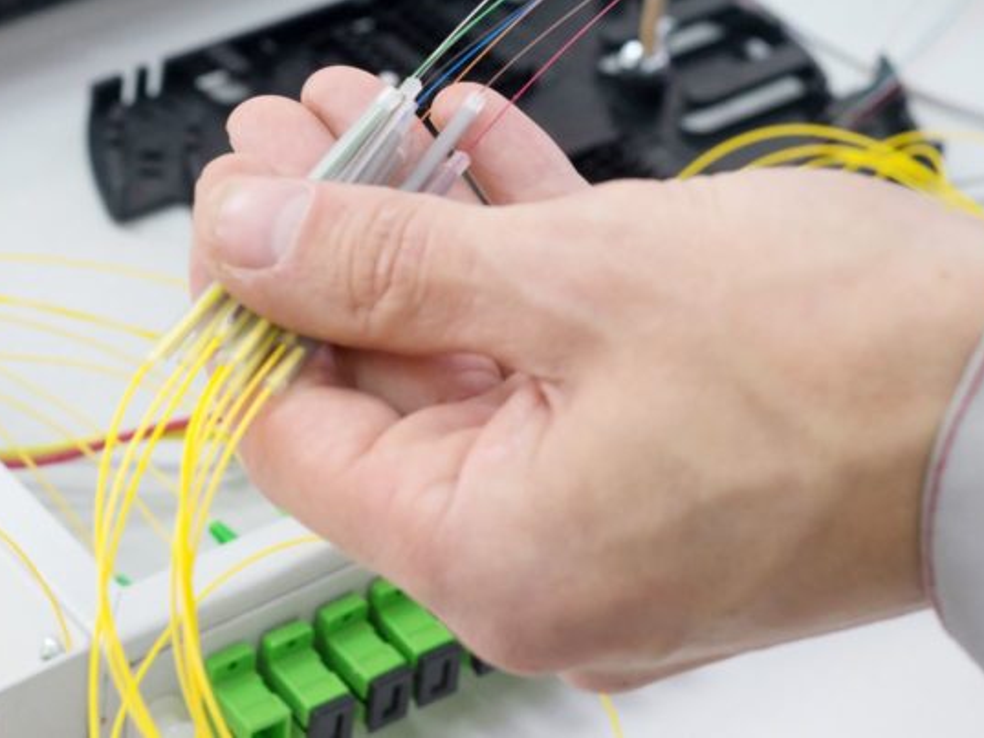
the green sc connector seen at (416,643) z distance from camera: 65.8 cm
